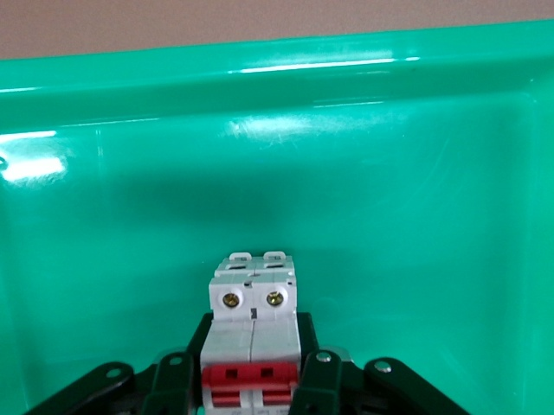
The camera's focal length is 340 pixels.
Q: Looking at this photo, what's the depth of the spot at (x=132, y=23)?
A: It's roughly 15.6 centimeters from the lens.
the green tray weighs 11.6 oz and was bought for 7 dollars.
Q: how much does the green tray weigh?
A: 11.6 oz
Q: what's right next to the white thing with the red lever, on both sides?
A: black gripper fingers
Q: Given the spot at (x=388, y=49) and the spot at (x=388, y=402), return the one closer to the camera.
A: The spot at (x=388, y=402) is closest.
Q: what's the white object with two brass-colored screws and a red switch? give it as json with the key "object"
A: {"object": "circuit breaker"}
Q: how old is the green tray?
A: can't tell from the photo
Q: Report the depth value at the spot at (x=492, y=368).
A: 19.0 centimeters from the camera.
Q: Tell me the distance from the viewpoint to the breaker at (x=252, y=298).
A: It's about 13.9 centimeters away.
